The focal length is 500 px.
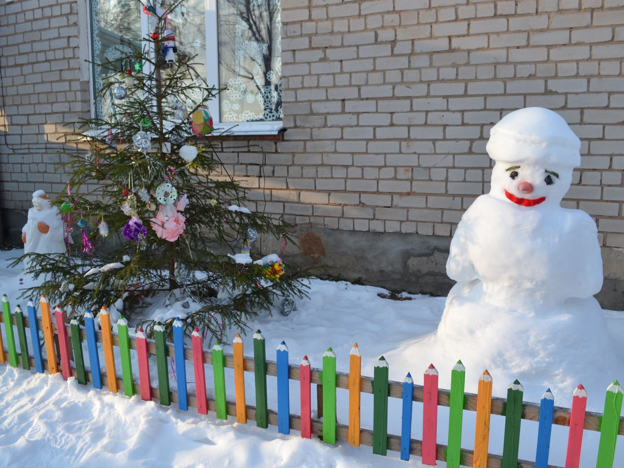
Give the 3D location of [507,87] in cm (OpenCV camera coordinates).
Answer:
(173, -130, 442)

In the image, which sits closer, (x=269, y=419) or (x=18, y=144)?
(x=269, y=419)

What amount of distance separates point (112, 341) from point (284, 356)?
1096 mm

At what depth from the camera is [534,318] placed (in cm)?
261

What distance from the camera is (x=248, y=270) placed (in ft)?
11.4

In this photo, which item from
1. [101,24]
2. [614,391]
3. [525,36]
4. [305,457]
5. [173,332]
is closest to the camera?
[614,391]

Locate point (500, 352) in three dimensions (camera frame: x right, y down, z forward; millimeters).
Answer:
(990, 620, 2618)

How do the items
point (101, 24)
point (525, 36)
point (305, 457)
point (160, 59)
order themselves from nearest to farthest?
1. point (305, 457)
2. point (160, 59)
3. point (525, 36)
4. point (101, 24)

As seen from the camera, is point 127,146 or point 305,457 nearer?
point 305,457

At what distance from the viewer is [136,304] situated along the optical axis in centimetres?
373

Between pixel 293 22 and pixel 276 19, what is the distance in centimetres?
37

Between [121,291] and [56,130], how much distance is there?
4.23 meters

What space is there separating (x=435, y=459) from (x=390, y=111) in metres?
3.46

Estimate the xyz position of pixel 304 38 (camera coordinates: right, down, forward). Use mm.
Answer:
(-75, -2000, 5110)

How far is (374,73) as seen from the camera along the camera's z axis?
192 inches

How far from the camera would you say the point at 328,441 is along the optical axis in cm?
234

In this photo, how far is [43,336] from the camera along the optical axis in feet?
11.1

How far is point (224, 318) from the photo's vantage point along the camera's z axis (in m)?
3.55

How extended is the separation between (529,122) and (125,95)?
246cm

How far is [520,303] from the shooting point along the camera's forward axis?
2.67 meters

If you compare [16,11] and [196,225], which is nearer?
[196,225]

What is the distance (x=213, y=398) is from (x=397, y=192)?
117 inches

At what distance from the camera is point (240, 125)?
5663 mm
